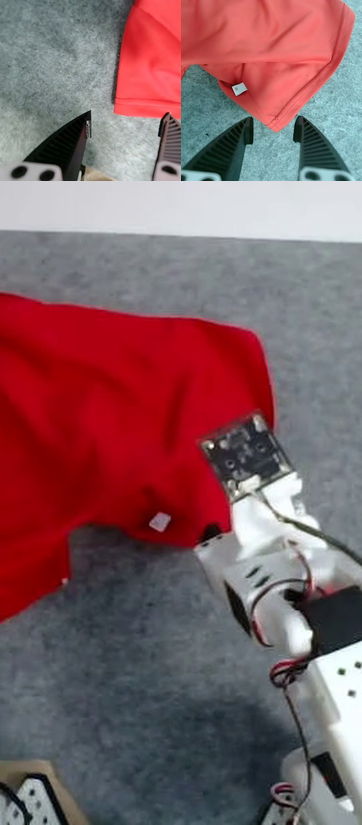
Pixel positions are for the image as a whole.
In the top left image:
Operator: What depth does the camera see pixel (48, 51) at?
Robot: 14.9 cm.
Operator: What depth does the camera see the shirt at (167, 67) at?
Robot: 13.9 cm.
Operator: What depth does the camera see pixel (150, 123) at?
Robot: 17.0 cm.
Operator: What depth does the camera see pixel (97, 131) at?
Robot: 17.8 cm.
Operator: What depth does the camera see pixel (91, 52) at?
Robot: 14.9 cm.
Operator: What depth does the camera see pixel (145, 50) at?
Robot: 13.7 cm.
